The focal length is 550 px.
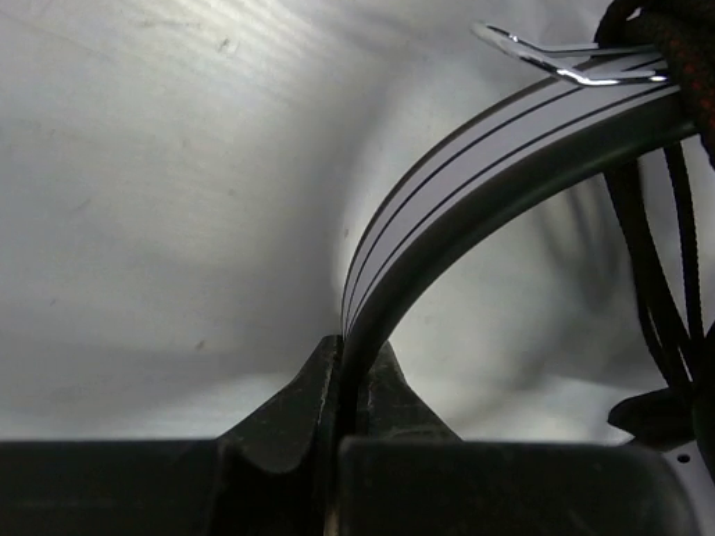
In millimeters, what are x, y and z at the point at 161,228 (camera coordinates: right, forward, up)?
(-43, 121, 9)

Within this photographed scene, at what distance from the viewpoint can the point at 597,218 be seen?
0.185m

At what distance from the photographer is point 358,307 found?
0.114 meters

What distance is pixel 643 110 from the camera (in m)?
0.086

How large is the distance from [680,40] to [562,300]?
0.122 meters

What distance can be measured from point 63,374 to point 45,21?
7.3cm

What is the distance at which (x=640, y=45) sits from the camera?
96mm

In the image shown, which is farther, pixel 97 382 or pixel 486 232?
pixel 97 382

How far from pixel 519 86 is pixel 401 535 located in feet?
0.460

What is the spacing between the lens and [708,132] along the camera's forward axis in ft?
0.267

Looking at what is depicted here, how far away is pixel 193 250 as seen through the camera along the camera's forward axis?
0.416ft

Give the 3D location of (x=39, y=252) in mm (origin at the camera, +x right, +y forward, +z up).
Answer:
(-64, 112, 3)

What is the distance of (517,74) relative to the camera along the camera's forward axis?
0.478 ft

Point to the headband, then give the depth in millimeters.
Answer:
(500,146), 101 millimeters

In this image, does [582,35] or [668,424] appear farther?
[668,424]

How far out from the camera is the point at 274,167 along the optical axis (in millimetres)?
127

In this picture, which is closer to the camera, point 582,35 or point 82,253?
point 82,253

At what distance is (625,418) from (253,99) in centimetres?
18.3
